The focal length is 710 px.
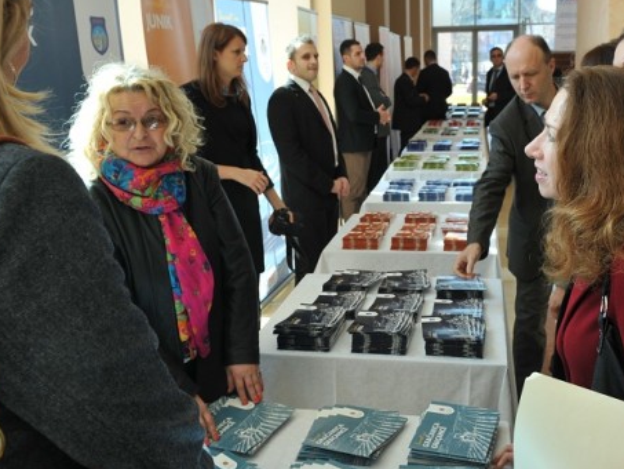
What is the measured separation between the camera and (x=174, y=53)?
3439mm

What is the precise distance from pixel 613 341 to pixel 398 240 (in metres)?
1.88

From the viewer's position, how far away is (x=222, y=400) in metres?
1.80

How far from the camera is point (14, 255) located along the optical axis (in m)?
0.67

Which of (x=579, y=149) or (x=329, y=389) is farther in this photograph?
(x=329, y=389)

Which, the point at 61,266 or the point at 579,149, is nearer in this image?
the point at 61,266

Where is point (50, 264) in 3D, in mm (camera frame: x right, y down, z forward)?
(-246, 27, 686)

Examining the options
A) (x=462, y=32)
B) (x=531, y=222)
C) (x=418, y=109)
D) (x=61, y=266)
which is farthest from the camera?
(x=462, y=32)

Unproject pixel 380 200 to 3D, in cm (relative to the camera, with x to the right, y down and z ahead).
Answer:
(41, -20, 414)

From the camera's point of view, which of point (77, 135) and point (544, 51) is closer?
point (77, 135)

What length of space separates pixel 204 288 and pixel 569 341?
95 cm

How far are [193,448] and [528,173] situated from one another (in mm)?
2217

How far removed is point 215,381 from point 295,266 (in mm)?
2017

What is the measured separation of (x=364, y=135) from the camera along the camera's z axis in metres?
5.96

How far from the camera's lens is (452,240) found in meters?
3.04

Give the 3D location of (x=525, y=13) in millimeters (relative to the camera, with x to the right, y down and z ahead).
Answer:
(5667, -5867, 18326)

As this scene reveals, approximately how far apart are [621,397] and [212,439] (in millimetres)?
863

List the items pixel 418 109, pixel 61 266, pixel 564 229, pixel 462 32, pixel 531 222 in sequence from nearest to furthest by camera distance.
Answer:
pixel 61 266 → pixel 564 229 → pixel 531 222 → pixel 418 109 → pixel 462 32

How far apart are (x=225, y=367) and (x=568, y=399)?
1035 millimetres

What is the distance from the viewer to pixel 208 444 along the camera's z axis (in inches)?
60.9

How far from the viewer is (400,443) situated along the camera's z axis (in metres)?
1.53

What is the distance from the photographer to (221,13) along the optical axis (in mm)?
4519

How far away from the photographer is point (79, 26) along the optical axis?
8.60 ft
